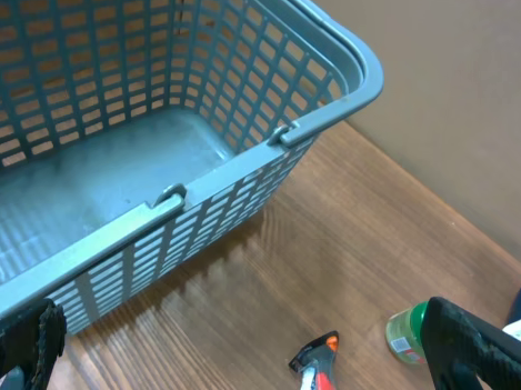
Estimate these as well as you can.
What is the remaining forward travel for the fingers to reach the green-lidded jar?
Around 10.2 in to go.
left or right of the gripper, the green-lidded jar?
Right, as far as I can tell.
